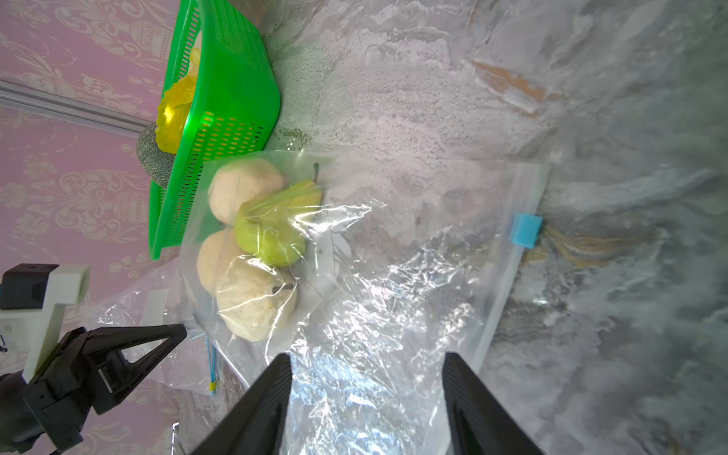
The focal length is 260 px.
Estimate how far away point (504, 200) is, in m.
0.13
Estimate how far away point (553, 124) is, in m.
0.12
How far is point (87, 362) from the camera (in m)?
0.25
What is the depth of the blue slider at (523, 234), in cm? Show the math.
Physical size ≈ 1.6 cm
Edge pixels: (520, 246), (530, 214)
Size in pixels = sqrt((530 - 520)^2 + (246 - 214)^2) = 34 px
Depth = focal length * physical size / size in pixels = 260 * 1.6 / 34 = 12.2 cm
